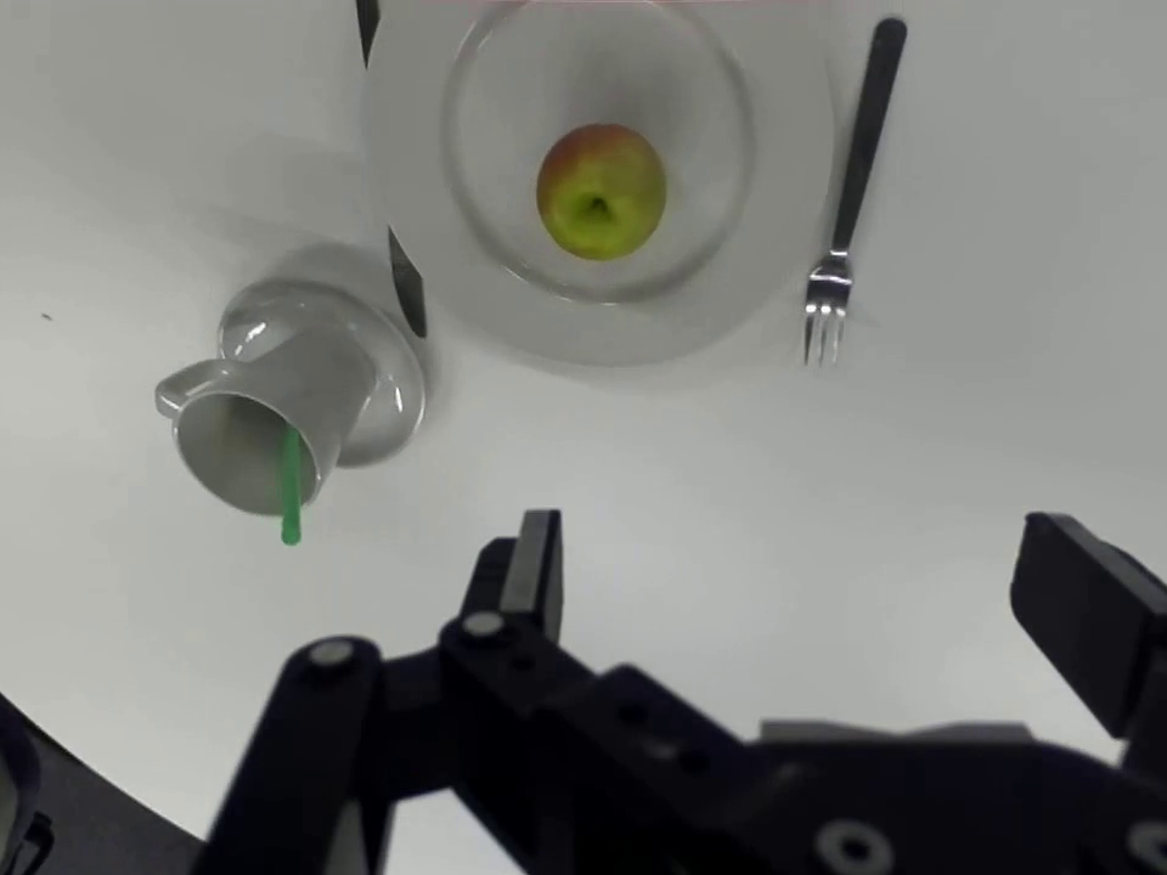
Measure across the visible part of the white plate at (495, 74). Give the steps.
Real span: about 25.7 cm
Opposite edges: (377, 182), (828, 182)
Span in the image = 828 - 377 = 451 px
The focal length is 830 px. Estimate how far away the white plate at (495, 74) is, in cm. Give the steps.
Depth = focal length * real span / span in the image = 830 * 25.7 / 451 = 47.3 cm
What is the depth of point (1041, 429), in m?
0.525
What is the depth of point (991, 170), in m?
0.453
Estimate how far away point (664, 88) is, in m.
0.451
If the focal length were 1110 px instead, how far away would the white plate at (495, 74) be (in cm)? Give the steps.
Depth = focal length * real span / span in the image = 1110 * 25.7 / 451 = 63.3 cm
